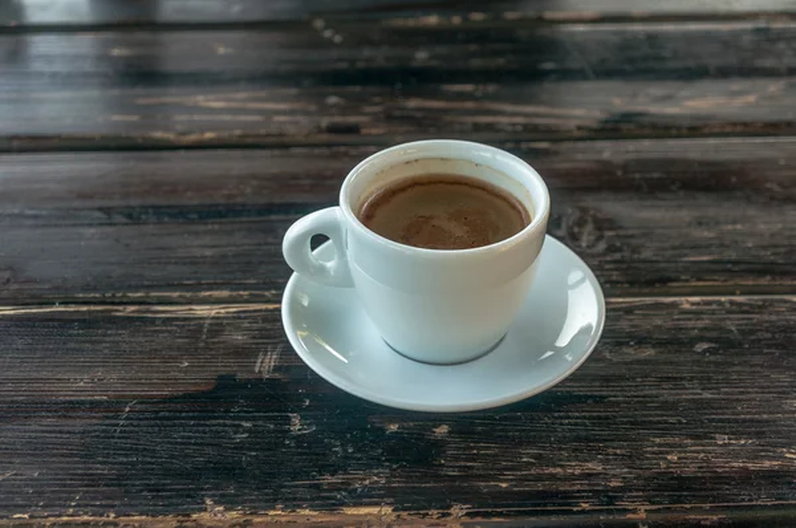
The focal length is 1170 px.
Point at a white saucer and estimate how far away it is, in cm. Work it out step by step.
Location: (463, 385)
Edge pixels: (296, 350), (601, 332)
Size in the image = sqrt((601 - 296)^2 + (350 - 332)^2) = 306 px
Real size ≈ 12.7 cm
Distance = focal length * real size / size in the image = 1170 * 12.7 / 306 = 48.6 cm
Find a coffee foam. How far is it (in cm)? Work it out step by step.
Location: (443, 212)
Edge pixels: (360, 210), (530, 215)
Size in the image = sqrt((530 - 360)^2 + (215 - 210)^2) = 170 px
Real size ≈ 7.4 cm
Distance = focal length * real size / size in the image = 1170 * 7.4 / 170 = 50.9 cm
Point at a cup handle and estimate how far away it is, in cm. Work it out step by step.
Location: (305, 254)
Edge pixels: (307, 215), (332, 285)
Size in the image = sqrt((332 - 307)^2 + (285 - 215)^2) = 74 px
Real size ≈ 3.1 cm
Distance = focal length * real size / size in the image = 1170 * 3.1 / 74 = 49.0 cm
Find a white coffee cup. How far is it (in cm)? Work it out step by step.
Location: (429, 277)
Edge pixels: (283, 246), (535, 262)
Size in the image = sqrt((535 - 283)^2 + (262 - 246)^2) = 253 px
Real size ≈ 10.2 cm
Distance = focal length * real size / size in the image = 1170 * 10.2 / 253 = 47.2 cm
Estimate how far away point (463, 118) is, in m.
0.676
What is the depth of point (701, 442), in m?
0.453
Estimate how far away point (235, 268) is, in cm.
55.0
